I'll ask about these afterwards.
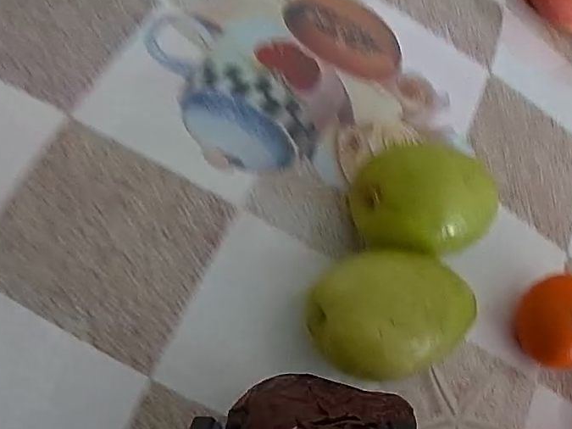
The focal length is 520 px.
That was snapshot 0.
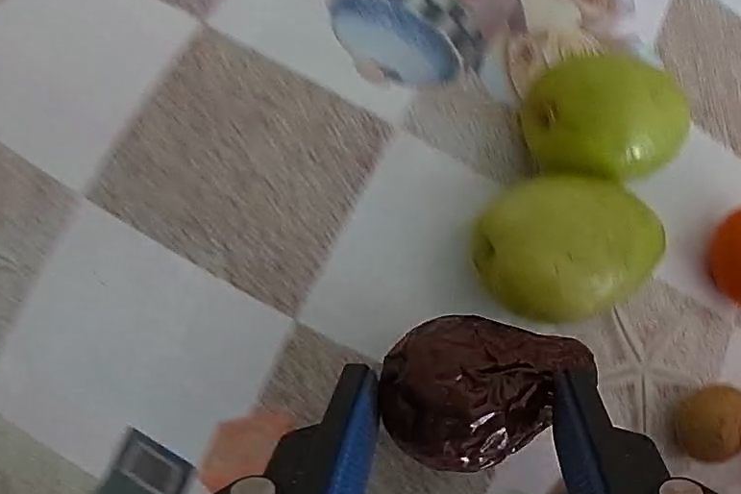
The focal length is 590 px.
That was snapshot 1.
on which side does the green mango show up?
right
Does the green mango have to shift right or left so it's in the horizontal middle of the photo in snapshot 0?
left
